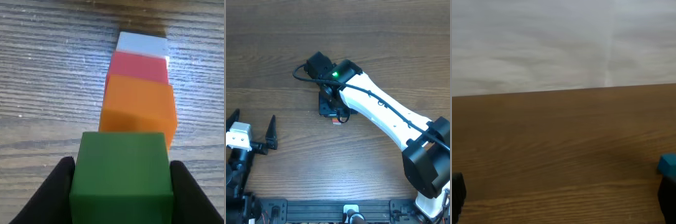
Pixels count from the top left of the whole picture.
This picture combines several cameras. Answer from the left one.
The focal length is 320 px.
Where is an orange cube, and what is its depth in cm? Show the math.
Pixel: (139, 107)
Endpoints: (104, 100), (176, 118)
Size in the image = sqrt((176 - 104)^2 + (118 - 100)^2) = 74 px
Actual size: about 2.6 cm
Distance = focal length * actual size / size in the image = 320 * 2.6 / 74 = 11.2 cm
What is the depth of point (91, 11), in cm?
17.0
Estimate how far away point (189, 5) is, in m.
0.166
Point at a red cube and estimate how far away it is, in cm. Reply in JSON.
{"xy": [139, 69], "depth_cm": 13.4}
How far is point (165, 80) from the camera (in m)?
0.130
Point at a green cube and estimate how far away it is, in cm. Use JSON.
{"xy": [121, 183], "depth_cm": 8.1}
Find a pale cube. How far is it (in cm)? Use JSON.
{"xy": [143, 46], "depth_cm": 16.1}
